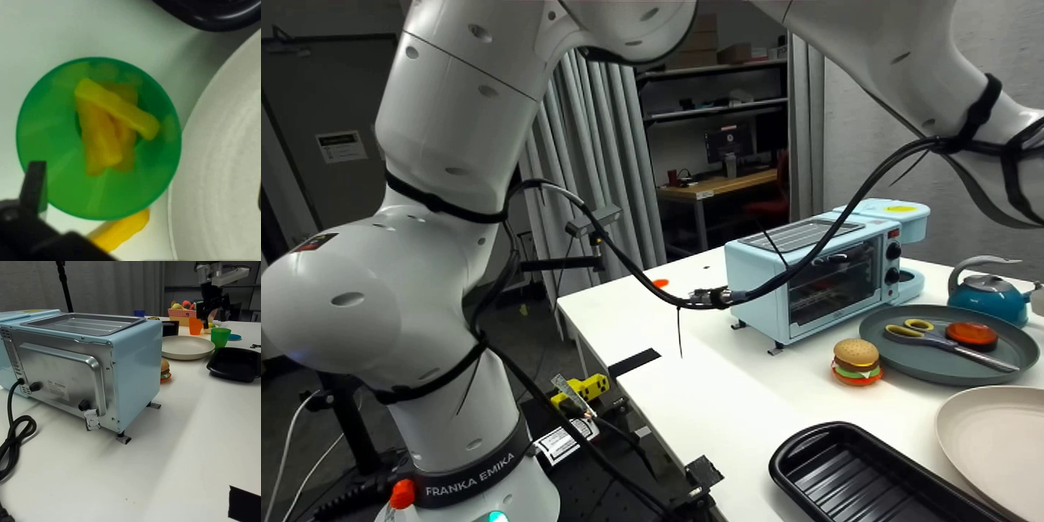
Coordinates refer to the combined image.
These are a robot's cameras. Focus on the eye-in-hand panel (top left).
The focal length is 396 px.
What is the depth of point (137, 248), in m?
0.270
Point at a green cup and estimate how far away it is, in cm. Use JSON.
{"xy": [57, 144], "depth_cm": 22.4}
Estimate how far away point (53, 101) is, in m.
0.218
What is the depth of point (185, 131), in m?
0.236
